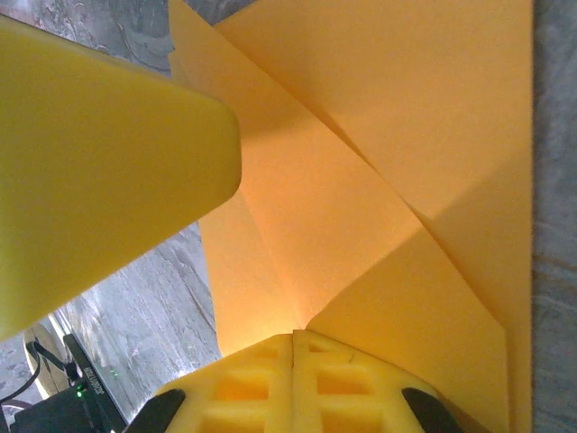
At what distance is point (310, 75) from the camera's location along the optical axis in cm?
6.9

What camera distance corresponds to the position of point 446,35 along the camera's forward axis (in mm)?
51

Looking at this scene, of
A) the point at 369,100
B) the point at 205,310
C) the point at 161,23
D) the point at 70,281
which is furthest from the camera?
the point at 205,310

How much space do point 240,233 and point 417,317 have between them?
5.3 cm

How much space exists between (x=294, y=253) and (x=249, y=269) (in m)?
0.022

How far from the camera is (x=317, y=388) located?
0.212 feet

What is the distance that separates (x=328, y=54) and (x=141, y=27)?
3.40 inches

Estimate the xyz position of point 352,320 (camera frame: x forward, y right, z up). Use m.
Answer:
(0.076, 0.014, -0.023)

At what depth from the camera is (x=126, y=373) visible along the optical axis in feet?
0.833

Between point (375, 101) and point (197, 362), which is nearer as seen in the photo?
point (375, 101)

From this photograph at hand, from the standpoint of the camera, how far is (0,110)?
34mm

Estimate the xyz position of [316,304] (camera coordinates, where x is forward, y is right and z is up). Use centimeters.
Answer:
(8.3, 0.6, -2.1)

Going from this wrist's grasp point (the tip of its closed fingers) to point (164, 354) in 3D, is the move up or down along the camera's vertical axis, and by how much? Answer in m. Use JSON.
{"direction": "down", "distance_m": 0.036}

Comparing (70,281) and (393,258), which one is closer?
(70,281)

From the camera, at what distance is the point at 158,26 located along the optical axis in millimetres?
112

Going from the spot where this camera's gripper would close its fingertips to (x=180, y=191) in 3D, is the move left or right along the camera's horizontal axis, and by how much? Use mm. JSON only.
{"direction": "left", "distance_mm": 17}

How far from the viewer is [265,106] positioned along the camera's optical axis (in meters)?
0.078

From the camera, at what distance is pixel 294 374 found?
69 mm

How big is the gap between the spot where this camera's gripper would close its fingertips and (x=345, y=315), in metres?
0.024

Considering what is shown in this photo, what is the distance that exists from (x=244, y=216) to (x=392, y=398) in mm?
56

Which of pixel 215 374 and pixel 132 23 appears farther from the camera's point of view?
pixel 132 23

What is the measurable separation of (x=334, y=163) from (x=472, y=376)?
4.5cm

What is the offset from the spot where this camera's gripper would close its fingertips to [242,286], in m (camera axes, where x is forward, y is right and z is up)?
(0.012, -0.015, 0.015)

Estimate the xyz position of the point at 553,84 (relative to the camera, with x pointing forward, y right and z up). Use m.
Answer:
(0.045, 0.034, 0.017)

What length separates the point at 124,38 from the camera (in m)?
0.132

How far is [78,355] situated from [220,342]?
13.36 inches

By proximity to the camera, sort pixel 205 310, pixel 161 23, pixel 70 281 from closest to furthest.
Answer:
pixel 70 281, pixel 161 23, pixel 205 310
